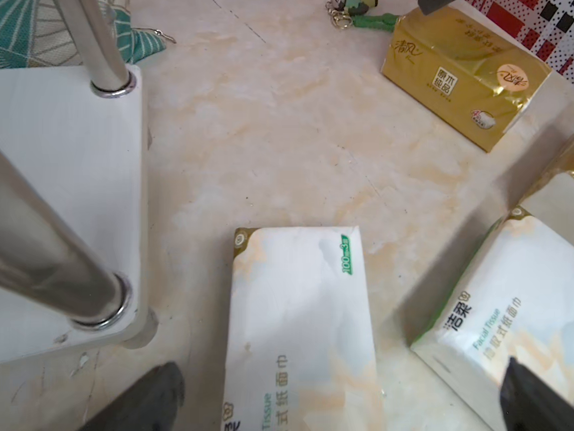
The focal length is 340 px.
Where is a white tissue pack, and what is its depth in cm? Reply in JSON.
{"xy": [298, 311], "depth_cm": 20.0}
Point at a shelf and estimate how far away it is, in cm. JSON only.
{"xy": [5, 206], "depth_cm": 10.4}
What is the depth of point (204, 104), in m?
0.35
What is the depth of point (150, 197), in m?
0.28
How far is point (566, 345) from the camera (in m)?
0.22
